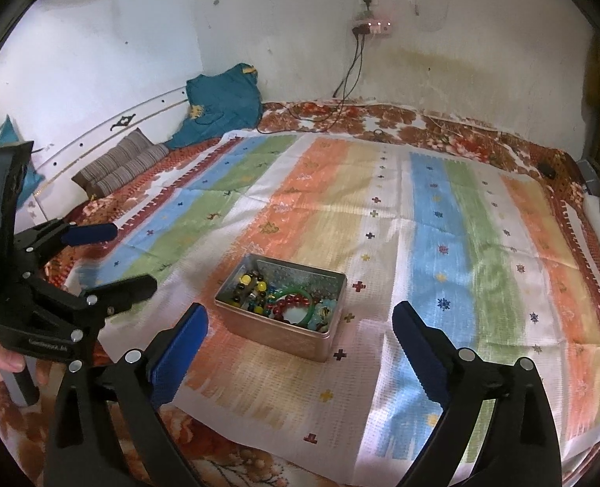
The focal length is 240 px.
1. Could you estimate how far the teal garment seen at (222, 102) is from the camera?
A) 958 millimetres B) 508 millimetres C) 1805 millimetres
A
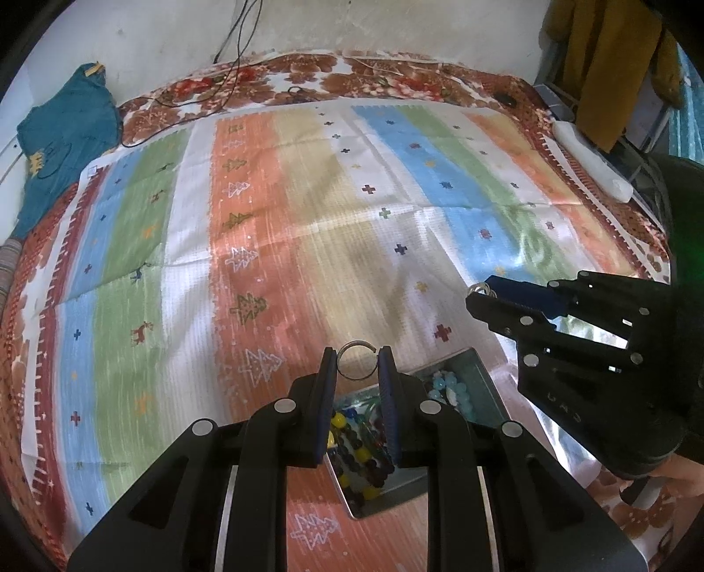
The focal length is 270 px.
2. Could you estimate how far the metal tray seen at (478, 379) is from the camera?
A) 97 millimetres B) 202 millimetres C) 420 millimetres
B
